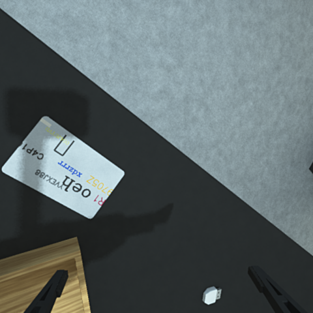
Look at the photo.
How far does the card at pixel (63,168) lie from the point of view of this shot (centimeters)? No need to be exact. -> About 18 centimeters from the camera.
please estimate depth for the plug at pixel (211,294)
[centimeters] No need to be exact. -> The plug at pixel (211,294) sits about 29 centimeters away.
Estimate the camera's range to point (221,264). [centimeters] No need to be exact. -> The depth is 30 centimeters.
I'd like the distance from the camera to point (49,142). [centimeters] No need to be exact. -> Roughly 17 centimeters.
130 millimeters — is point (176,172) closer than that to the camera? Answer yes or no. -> No
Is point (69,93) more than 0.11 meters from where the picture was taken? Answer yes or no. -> Yes
